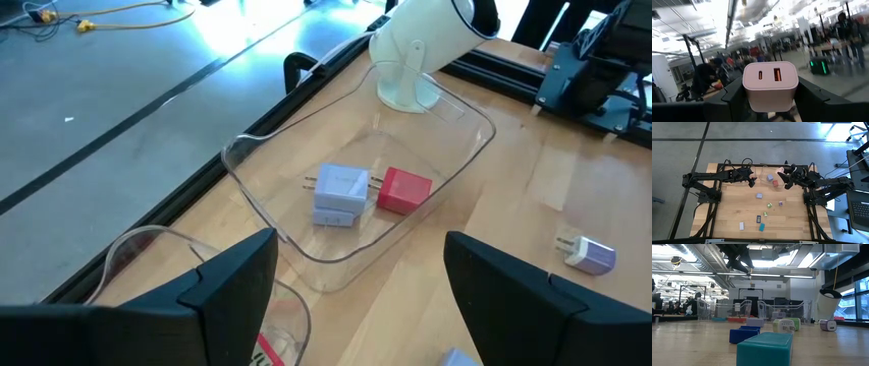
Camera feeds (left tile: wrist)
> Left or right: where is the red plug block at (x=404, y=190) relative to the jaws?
right
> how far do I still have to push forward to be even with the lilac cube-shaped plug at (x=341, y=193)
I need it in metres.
0.234
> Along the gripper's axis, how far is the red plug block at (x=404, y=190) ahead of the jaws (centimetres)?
26.6
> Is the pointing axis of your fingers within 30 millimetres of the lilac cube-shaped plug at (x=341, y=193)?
Nope.
